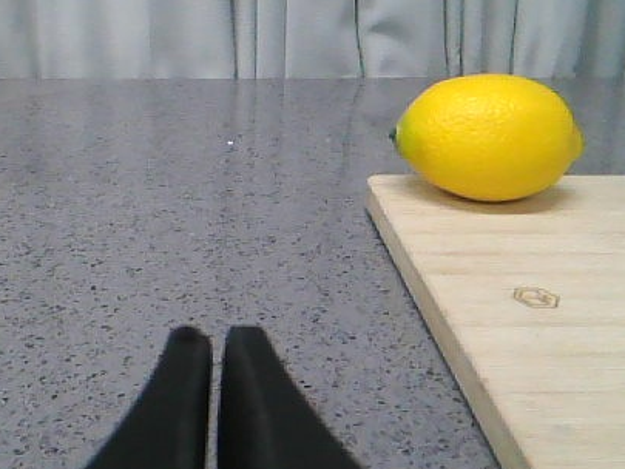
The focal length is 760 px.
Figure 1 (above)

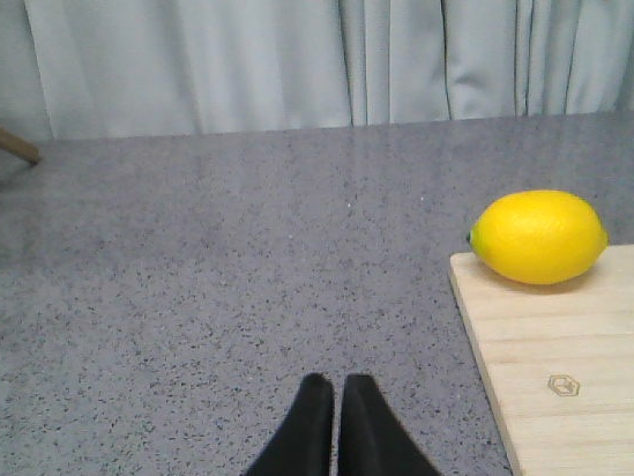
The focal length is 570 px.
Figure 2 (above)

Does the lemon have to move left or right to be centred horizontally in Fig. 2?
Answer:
left
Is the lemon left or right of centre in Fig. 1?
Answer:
right
